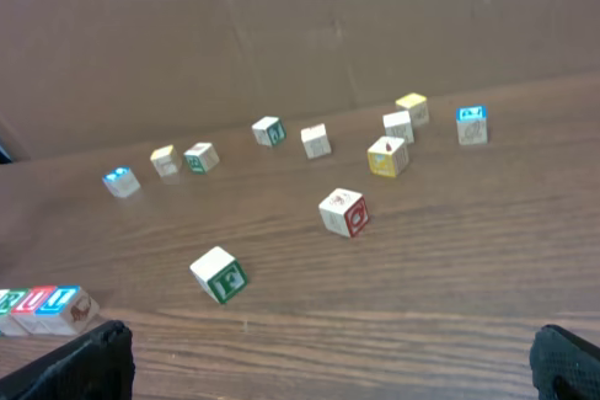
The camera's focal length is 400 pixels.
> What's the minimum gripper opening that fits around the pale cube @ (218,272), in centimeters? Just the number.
3.2
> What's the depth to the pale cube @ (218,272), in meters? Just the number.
0.320
